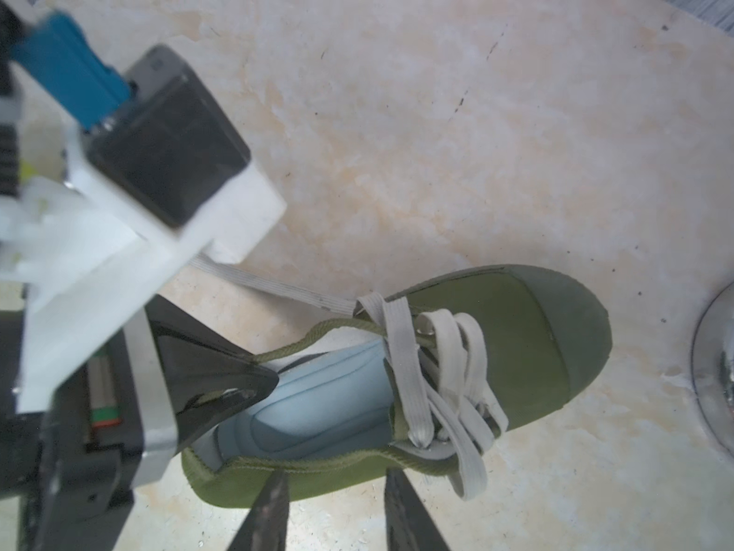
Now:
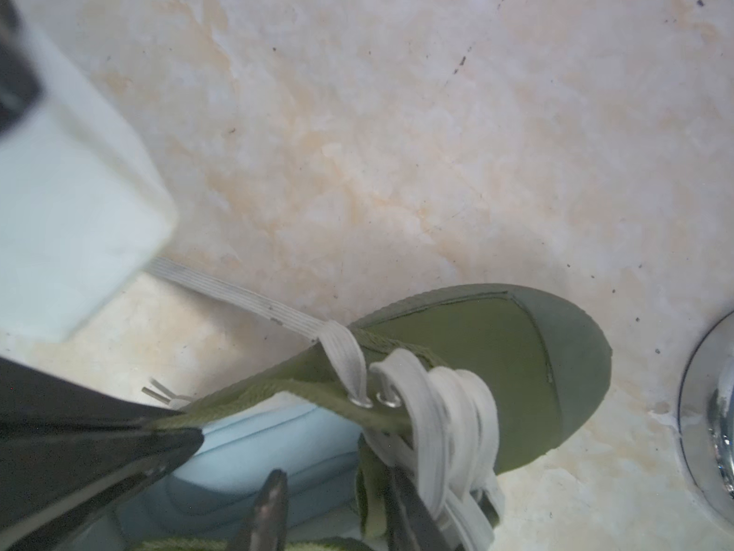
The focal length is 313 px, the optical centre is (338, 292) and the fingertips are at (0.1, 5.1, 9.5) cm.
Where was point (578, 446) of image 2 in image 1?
[595, 408]
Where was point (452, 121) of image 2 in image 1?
[456, 147]
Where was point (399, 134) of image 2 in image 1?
[413, 163]
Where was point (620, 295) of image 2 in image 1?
[620, 273]
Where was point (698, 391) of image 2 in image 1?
[707, 354]
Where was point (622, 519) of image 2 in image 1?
[648, 476]
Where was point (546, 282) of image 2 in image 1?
[549, 267]
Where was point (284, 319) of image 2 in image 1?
[331, 306]
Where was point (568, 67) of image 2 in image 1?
[551, 94]
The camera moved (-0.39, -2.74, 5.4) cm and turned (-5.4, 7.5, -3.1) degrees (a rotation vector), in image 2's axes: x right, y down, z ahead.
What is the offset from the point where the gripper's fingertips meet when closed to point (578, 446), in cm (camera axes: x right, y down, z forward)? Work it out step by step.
In image 1: (595, 408)
Lens distortion: small
Corrected for the turn = (595, 408) rotated by (5.4, -7.5, 3.1) degrees = (522, 378)
Parallax in y = 378 - 446 = -68 px
Pixels from centre = 378 - 292 = 86 px
Depth = (focal length × move down - pixels from centre × move ahead) / parallax = (313 × (-2.74) - 86 × 5.4) / (-68) = (-857.62 - 464.4) / (-68) = -1322.02 / (-68) = 19.4 cm
Right of the camera ≈ 14.9 cm
Down from the camera ≈ 8.9 cm
From the fingertips = (right, down, depth) - fingertips = (14.9, 8.9, 19.4) - (0.1, 5.1, 9.5) = (14.8, 3.8, 9.9) cm
Would the fingertips close on that exact spot? no
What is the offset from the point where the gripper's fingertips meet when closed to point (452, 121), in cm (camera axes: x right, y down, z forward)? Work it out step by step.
In image 1: (456, 147)
Lens distortion: small
Corrected for the turn = (456, 147) rotated by (5.4, -7.5, 3.1) degrees = (424, 122)
Parallax in x = 424 - 452 = -28 px
Pixels from centre = 424 - 338 = 86 px
Depth = (focal length × move right - pixels from centre × move ahead) / parallax = (313 × (-0.39) - 86 × 5.4) / (-28) = (-122.07 - 464.4) / (-28) = -586.47 / (-28) = 20.9 cm
Right of the camera ≈ 7.6 cm
Down from the camera ≈ -10.7 cm
From the fingertips = (right, down, depth) - fingertips = (7.6, -10.7, 20.9) - (0.1, 5.1, 9.5) = (7.5, -15.8, 11.4) cm
Would the fingertips close on that exact spot? no
